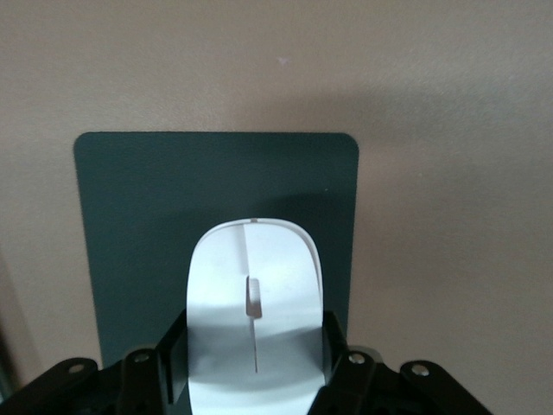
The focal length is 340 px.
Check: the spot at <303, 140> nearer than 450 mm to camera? Yes
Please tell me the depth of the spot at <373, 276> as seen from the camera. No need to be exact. Its depth is about 214 mm.
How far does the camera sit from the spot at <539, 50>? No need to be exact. 186 mm from the camera.
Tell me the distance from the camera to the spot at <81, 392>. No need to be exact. Looks like 100 mm.
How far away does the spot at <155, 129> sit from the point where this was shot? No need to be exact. It's roughly 190 mm from the lens.
